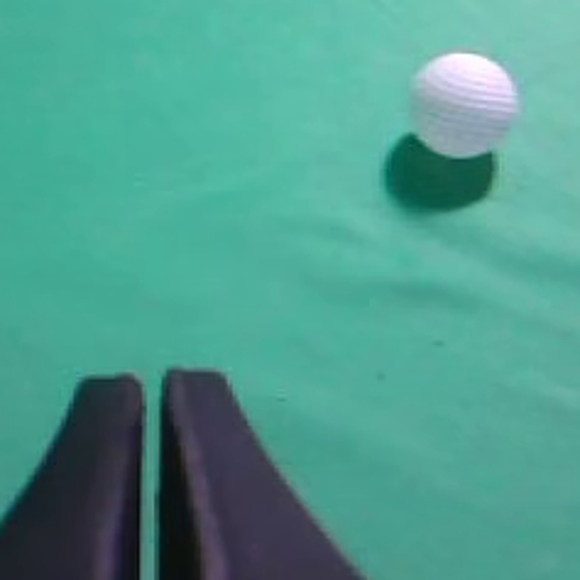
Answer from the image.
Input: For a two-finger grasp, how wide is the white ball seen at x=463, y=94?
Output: 3.7cm.
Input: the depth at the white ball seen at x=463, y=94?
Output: 44.5cm.
